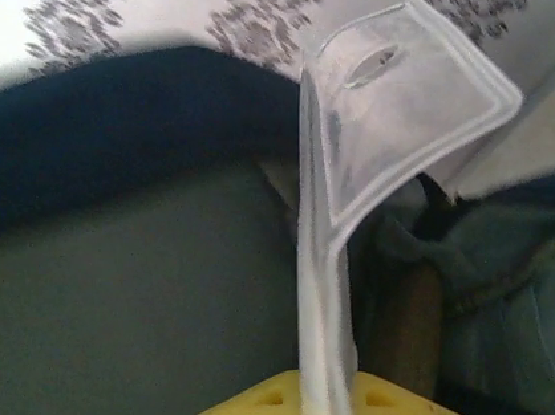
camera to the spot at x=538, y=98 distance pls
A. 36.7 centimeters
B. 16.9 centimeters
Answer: A. 36.7 centimeters
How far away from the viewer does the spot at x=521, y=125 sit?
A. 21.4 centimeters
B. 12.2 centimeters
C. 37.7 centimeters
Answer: C. 37.7 centimeters
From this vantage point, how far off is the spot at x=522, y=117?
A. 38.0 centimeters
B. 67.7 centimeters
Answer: A. 38.0 centimeters
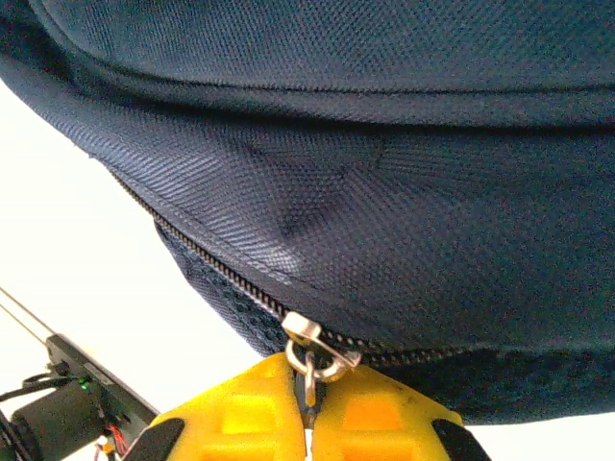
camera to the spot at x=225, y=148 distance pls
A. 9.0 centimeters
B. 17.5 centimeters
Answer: A. 9.0 centimeters
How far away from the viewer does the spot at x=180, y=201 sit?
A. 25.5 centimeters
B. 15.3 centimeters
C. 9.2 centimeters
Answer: C. 9.2 centimeters
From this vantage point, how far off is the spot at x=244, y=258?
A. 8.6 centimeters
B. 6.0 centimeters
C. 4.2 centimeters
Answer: A. 8.6 centimeters
